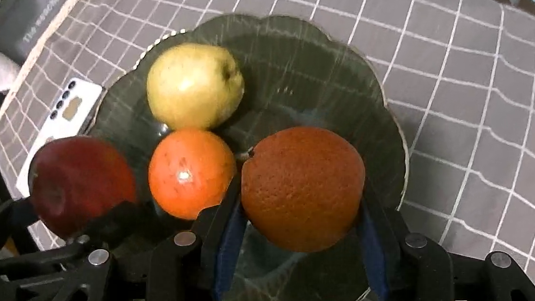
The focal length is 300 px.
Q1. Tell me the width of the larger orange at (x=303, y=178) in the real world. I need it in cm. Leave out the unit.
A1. 4.0

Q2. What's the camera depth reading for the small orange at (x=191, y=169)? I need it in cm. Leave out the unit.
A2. 16.5

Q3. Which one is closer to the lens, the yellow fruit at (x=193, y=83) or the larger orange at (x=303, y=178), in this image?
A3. larger orange

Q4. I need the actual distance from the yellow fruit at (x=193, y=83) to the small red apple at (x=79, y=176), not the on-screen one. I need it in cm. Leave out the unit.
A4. 9.7

